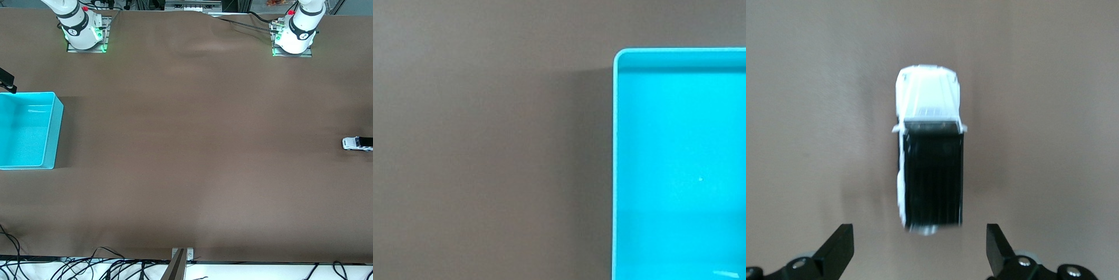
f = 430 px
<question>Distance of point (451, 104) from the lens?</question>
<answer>Close to 57.0 centimetres.</answer>
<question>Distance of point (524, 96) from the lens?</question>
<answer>Close to 56.5 centimetres.</answer>
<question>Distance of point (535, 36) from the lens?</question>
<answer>Close to 55.9 centimetres.</answer>
